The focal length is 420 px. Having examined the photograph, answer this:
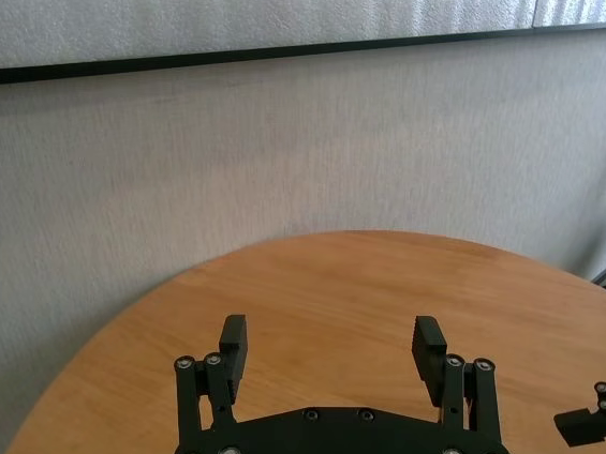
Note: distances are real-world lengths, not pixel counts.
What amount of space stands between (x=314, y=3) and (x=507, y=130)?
577mm

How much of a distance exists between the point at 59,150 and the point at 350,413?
391 millimetres

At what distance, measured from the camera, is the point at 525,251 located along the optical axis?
1.162 meters

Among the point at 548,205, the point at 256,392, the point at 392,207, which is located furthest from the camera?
the point at 548,205

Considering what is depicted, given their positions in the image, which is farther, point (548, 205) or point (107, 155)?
point (548, 205)

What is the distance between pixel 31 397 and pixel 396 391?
0.400 m

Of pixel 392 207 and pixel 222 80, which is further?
pixel 392 207

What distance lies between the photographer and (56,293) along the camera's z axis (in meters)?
0.441

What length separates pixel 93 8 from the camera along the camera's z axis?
34.6 cm

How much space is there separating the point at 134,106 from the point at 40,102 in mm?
82

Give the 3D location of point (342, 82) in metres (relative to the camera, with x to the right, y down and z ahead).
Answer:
(0.054, -0.195, 0.565)

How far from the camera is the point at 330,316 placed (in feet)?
1.439

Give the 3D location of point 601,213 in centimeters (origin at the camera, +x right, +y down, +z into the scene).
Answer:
(104.3, -4.7, 145.5)

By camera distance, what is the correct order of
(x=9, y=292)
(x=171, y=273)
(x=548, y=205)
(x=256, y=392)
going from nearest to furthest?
(x=256, y=392) → (x=9, y=292) → (x=171, y=273) → (x=548, y=205)

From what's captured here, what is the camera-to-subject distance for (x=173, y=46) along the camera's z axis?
1.302 feet

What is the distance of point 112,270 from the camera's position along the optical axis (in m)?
0.469

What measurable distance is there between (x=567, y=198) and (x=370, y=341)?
109.4cm

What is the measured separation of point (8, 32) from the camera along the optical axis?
31.6 centimetres

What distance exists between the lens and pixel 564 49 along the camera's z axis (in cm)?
89.0

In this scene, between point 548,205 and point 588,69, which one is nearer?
point 588,69

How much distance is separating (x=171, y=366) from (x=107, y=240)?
0.530 feet

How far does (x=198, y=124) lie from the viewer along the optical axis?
0.467 metres

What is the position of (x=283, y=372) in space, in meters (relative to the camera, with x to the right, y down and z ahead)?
(-0.017, 0.128, 0.373)
